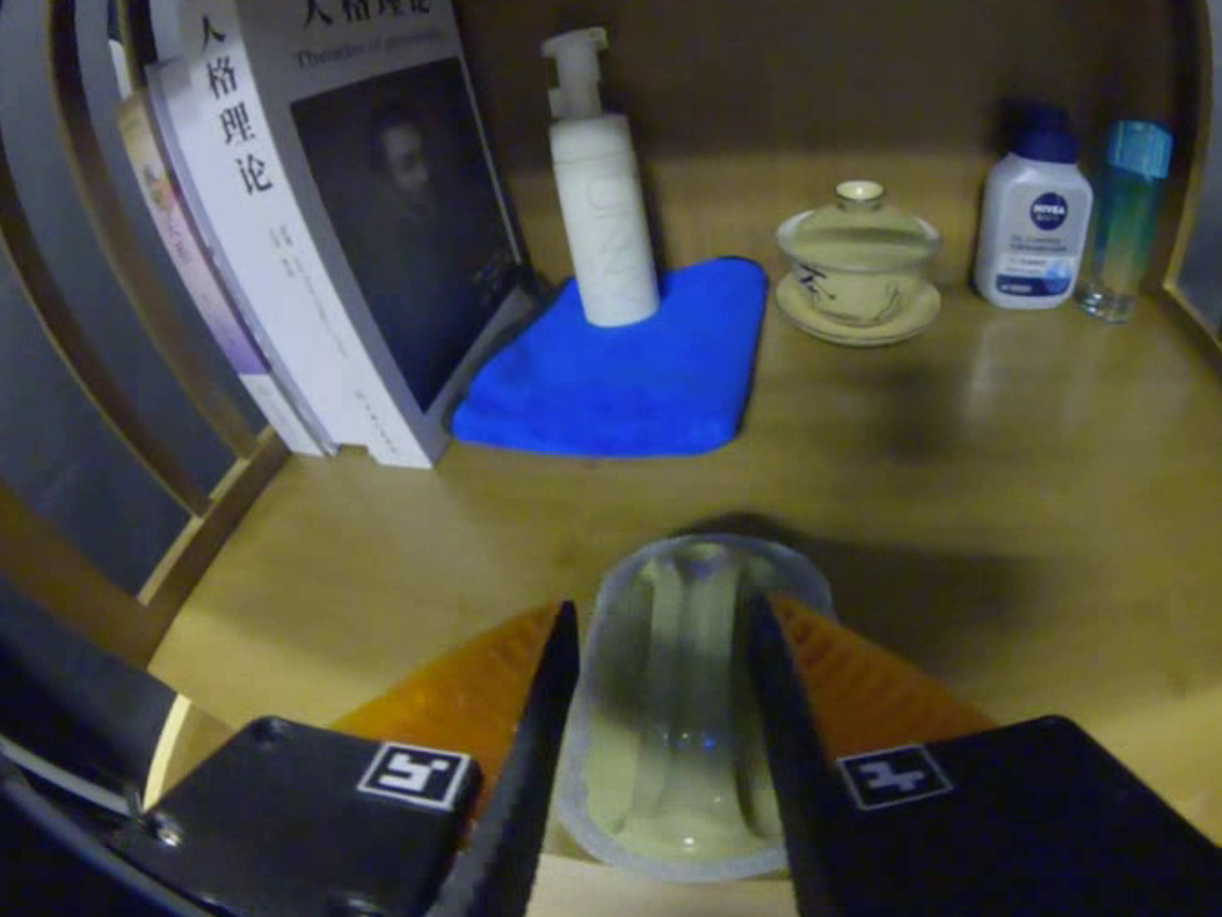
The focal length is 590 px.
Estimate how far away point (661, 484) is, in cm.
23.5
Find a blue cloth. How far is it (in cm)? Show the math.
Pixel: (600, 392)
Edge pixels: (493, 357), (753, 357)
Size in pixels = 753 − 493 = 260 px
True size ≈ 12.6 cm
Depth = focal length × true size ÷ size in pixels = 590 × 12.6 ÷ 260 = 28.6 cm
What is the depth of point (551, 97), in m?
0.27
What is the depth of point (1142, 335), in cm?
26.4
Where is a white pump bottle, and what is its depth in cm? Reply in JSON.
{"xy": [593, 155], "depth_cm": 27.2}
